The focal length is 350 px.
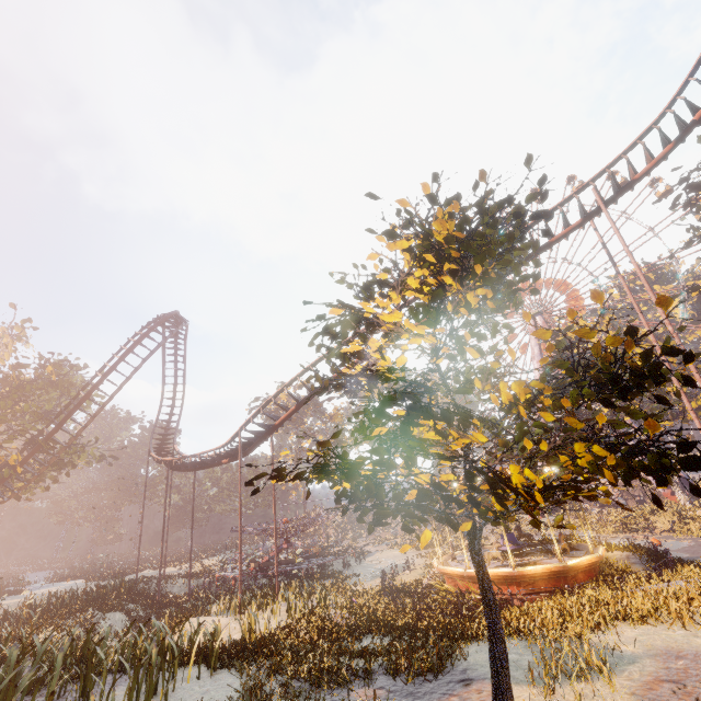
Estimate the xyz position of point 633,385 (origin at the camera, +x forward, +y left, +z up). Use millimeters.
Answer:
(3801, -3070, -374)

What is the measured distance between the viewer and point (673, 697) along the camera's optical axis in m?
5.38

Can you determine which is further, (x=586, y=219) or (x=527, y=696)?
(x=586, y=219)

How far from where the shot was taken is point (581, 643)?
7.39 metres

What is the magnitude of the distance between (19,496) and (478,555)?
131 ft

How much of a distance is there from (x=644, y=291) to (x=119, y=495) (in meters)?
108

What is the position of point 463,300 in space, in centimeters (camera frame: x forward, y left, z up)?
(482, -156, 69)

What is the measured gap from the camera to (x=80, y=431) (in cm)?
2630

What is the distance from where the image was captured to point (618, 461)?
323 cm

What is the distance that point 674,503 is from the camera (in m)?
35.2

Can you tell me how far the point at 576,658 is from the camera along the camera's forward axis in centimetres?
688

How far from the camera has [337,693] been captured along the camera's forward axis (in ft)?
21.9

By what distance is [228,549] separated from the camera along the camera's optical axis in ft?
165

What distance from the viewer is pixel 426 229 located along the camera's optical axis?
4.68 meters

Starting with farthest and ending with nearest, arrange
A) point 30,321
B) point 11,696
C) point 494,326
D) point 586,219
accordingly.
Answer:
point 30,321 → point 586,219 → point 11,696 → point 494,326

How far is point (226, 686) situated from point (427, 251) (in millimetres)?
9587

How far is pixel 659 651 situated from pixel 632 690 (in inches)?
69.7

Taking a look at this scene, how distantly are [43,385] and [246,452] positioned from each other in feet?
65.9

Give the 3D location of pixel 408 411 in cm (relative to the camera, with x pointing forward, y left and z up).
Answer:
(313, -51, -54)

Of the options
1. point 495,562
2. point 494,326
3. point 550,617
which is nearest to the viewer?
point 494,326

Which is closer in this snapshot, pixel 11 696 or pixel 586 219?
pixel 11 696

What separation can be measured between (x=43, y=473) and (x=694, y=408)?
51233mm

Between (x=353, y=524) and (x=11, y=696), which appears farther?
(x=353, y=524)
